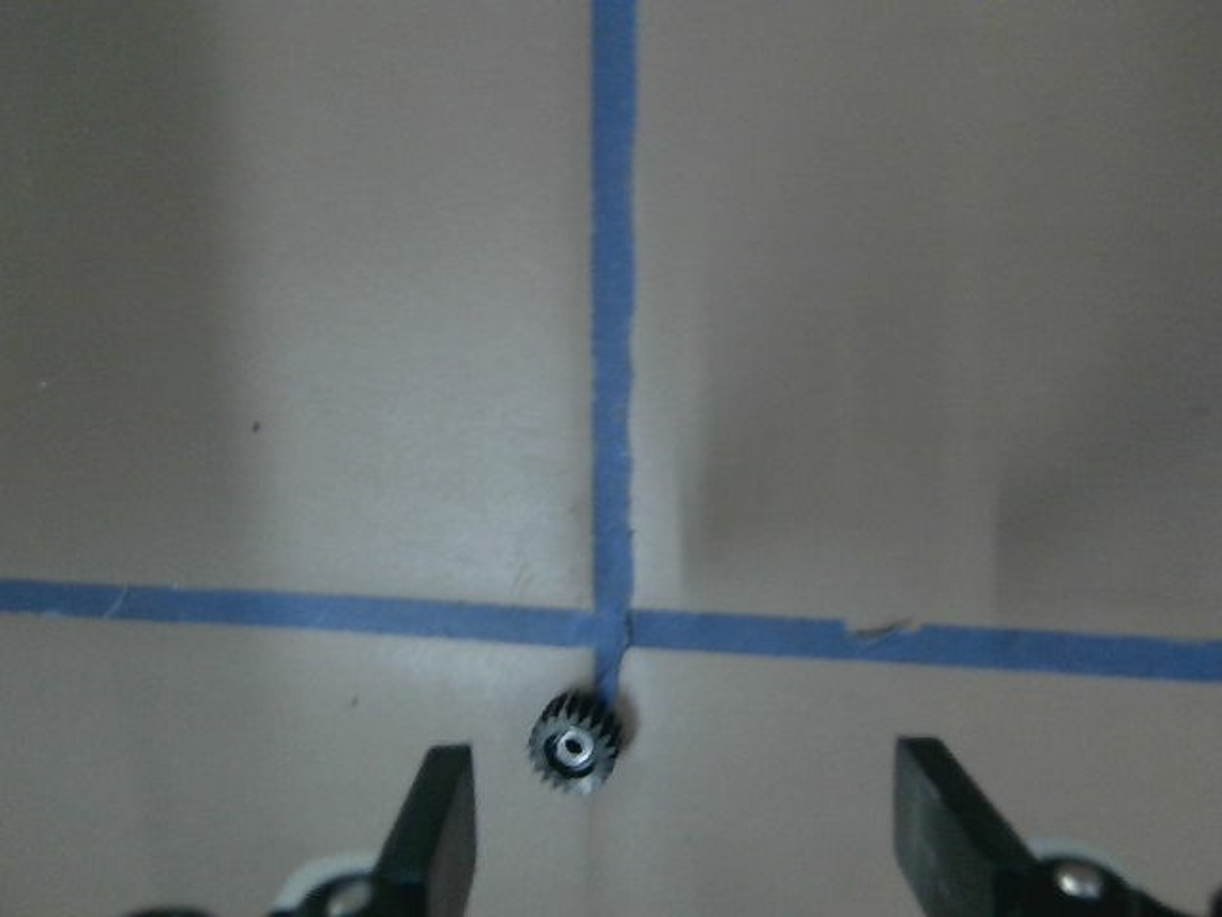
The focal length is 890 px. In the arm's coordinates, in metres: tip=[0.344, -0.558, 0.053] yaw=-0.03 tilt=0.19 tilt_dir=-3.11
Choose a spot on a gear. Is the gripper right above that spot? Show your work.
Gear: at (575, 736)
Going straight down, the gripper lands at: (708, 669)
Offset right in the image ≈ -0.033 m
Offset up in the image ≈ -0.017 m
Image right, in the arm's axes = (cos(yaw), sin(yaw)) = (cos(-0.03), sin(-0.03)) = (1.000, -0.030)
Image up, in the arm's axes = (-sin(yaw), cos(yaw)) = (0.030, 1.000)
Move = offset right × image right + offset up × image up = -0.033 × (1.000, -0.030) + (-0.017) × (0.030, 1.000) = (-0.034, -0.016) m
Target = tip + move = (0.344, -0.558) + (-0.034, -0.016) = (0.310, -0.574) m
Length of the move = √((-0.034)² + (-0.016)²) = 0.038 m
Lined up (within 0.02 m)? 0.038 ≥ 0.02, so no
